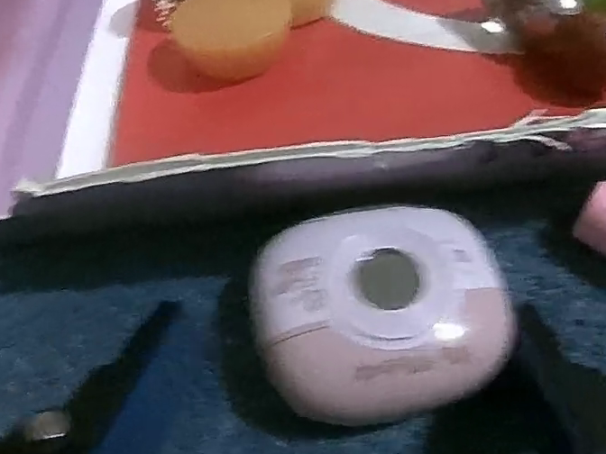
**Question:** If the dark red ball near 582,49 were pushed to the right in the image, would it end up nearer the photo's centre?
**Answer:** no

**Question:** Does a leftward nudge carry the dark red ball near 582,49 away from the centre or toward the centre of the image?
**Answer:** toward the centre

